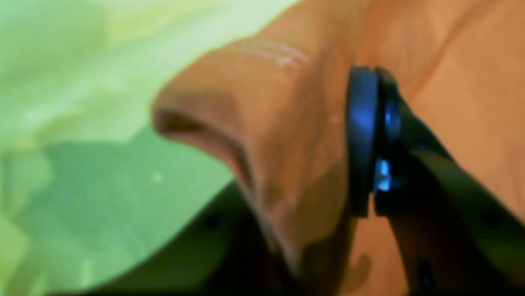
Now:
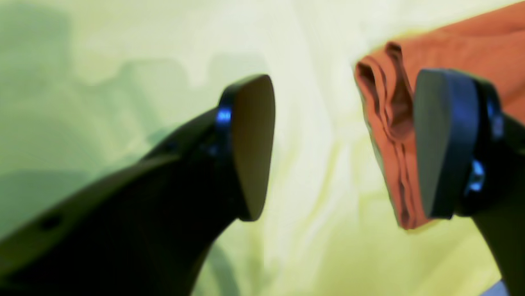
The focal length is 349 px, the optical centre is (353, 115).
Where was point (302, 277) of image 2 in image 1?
out of view
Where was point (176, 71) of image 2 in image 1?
out of view
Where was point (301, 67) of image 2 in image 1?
out of view
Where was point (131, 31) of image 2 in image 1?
out of view
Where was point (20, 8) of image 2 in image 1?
out of view
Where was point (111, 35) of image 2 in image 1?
out of view
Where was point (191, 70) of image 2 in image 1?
out of view
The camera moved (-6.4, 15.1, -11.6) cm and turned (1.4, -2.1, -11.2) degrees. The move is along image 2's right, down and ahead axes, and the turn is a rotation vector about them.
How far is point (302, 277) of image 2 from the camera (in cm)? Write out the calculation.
In image 1: out of view, so can't triangulate
Estimated depth ≈ 23.5 cm
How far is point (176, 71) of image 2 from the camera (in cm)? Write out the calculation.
In image 1: out of view, so can't triangulate
Estimated depth ≈ 20.9 cm
